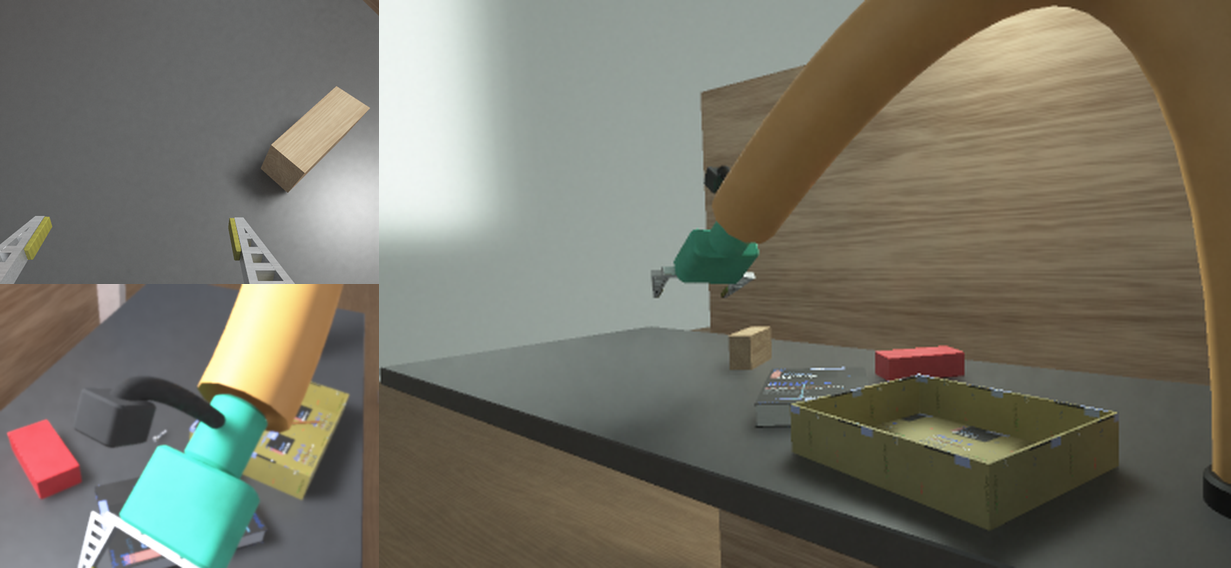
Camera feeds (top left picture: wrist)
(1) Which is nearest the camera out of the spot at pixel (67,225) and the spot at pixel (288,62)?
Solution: The spot at pixel (67,225) sits closer.
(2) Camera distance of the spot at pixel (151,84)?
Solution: The camera is 32.8cm from the spot at pixel (151,84).
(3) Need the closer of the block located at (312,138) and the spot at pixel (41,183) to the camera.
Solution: Going with the block located at (312,138).
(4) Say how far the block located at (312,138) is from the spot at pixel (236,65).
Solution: Best guess: 15.0cm.
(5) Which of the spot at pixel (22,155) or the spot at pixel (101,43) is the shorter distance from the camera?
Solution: The spot at pixel (22,155), I think.
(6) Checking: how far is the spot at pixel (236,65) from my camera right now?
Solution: Estimated at 33.5cm.
